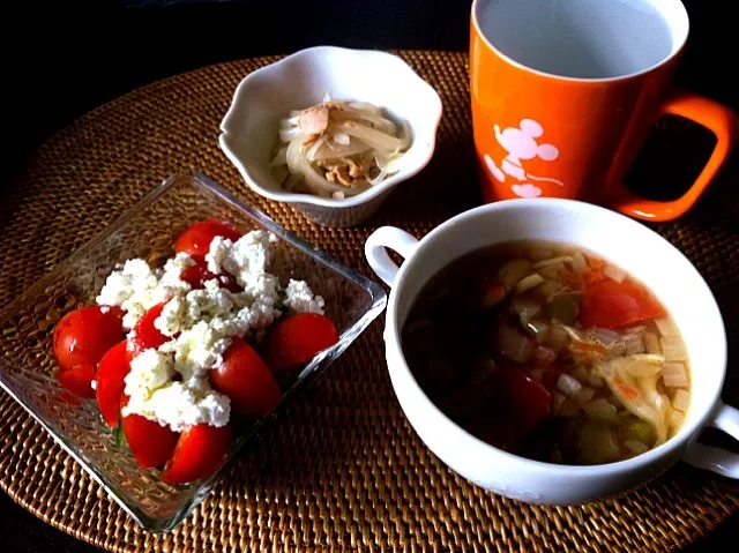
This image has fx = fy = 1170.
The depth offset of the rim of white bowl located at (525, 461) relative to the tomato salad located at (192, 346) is -6.0cm.
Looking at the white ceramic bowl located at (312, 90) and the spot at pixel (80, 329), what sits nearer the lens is the spot at pixel (80, 329).
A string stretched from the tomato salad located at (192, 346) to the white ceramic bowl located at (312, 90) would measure 16.7cm.
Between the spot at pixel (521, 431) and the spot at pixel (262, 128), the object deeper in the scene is the spot at pixel (262, 128).
